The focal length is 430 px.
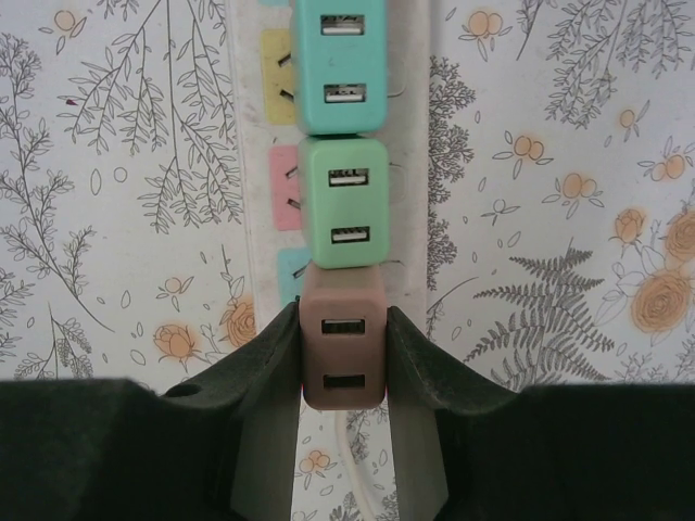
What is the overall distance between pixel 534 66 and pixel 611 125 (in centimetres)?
5.4

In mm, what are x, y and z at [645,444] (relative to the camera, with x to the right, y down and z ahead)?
(22, 14, 32)

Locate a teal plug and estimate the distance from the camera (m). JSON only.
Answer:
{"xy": [338, 64], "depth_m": 0.120}

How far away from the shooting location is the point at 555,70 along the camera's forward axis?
0.21 meters

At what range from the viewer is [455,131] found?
0.21 metres

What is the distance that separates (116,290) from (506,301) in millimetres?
202

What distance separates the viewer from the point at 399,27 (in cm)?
16.3

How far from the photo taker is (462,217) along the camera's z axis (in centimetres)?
22.0

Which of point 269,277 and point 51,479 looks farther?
point 269,277

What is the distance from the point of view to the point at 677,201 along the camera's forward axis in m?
0.24

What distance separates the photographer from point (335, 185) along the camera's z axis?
0.423 feet

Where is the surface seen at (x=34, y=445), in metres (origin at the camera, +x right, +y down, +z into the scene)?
(-0.024, 0.014, 0.032)

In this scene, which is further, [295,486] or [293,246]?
[293,246]

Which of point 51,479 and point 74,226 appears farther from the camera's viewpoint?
point 74,226

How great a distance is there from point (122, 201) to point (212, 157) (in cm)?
4.5

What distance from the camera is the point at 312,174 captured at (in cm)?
12.8

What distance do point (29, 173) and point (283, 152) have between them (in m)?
0.11

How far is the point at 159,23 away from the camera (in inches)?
6.94

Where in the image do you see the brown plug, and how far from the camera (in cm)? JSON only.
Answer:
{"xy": [342, 352], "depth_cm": 12.4}

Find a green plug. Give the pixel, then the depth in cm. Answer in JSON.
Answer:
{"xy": [342, 202], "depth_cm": 13.1}
